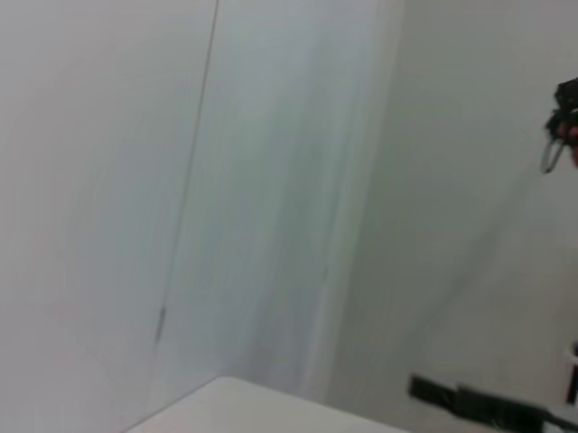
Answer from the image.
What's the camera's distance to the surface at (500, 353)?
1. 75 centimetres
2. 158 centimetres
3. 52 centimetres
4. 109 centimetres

2.

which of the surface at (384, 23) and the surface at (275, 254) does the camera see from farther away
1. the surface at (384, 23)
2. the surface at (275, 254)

1.

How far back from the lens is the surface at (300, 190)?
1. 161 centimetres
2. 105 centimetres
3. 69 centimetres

2.

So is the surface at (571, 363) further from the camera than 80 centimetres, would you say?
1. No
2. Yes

2.

